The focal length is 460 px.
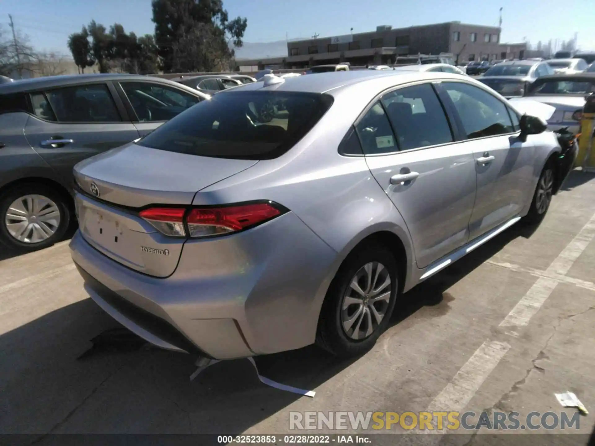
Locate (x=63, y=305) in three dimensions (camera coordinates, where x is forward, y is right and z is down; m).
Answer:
(3.64, -1.84, 0.65)

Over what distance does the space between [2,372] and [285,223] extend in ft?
6.91

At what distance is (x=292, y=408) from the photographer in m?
2.52

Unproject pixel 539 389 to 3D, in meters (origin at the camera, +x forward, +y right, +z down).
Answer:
(2.61, 1.37, 0.94)

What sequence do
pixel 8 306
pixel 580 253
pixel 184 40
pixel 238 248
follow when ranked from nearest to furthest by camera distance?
1. pixel 238 248
2. pixel 8 306
3. pixel 580 253
4. pixel 184 40

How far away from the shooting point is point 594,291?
367 cm

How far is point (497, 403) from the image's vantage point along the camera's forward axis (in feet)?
8.29

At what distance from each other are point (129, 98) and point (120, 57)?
172 ft

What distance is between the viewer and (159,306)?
2.20 m

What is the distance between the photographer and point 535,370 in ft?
9.08

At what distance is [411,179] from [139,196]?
162cm

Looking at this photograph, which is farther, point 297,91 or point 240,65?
point 240,65

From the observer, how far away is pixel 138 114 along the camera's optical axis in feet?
17.4

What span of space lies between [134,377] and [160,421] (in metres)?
0.45

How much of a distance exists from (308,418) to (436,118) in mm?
2216

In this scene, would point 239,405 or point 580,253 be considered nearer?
point 239,405

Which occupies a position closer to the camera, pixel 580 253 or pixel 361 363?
pixel 361 363

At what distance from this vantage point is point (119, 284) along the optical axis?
7.89ft

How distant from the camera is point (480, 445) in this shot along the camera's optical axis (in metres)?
2.27

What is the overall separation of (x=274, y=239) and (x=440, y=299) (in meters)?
1.98

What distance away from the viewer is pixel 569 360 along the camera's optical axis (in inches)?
112

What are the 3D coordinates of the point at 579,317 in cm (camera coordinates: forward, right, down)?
(331, 202, 68)

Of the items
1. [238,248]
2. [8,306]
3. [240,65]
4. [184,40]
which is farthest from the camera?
[240,65]
